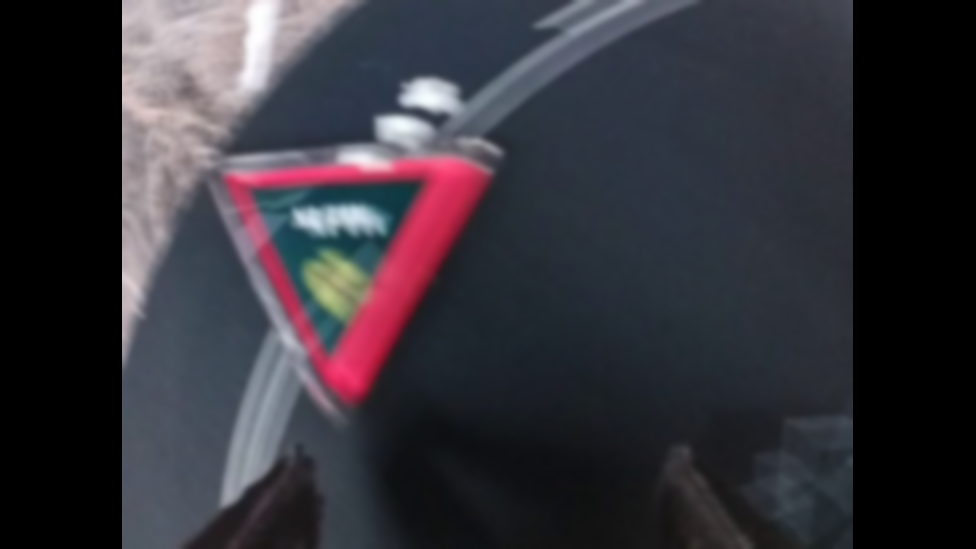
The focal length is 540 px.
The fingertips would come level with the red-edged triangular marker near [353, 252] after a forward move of 4 centimetres.
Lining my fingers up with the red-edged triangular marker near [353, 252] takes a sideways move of 3 centimetres to the left.
